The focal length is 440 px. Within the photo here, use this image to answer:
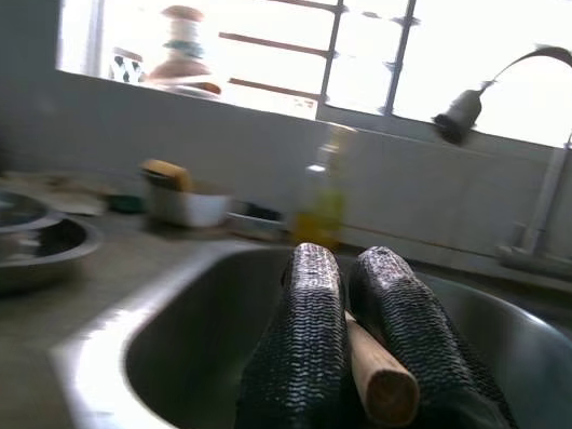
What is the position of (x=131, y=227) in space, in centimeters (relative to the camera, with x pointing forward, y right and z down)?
(59.5, -20.7, 1.7)

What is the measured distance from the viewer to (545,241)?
22.09 inches

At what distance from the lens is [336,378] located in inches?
2.30

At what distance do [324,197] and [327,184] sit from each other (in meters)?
0.020

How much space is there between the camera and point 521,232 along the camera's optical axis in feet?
1.913

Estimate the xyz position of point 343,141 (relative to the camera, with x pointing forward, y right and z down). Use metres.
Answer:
(0.636, 0.085, -0.107)

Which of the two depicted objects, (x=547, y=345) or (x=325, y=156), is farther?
(x=325, y=156)

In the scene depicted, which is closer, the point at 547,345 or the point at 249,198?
the point at 547,345

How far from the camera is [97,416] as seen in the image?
23.2cm

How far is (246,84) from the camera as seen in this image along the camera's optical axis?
0.828 metres

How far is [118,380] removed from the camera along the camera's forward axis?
0.266 metres

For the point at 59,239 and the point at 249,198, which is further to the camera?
the point at 249,198

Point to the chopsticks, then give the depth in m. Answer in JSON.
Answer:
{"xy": [375, 369], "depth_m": 0.058}

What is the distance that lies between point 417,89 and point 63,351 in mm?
653

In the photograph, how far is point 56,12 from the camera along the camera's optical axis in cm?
75.4

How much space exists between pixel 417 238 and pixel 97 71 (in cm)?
65.1

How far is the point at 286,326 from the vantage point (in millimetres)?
65

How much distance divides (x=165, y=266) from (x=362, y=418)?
0.442 meters
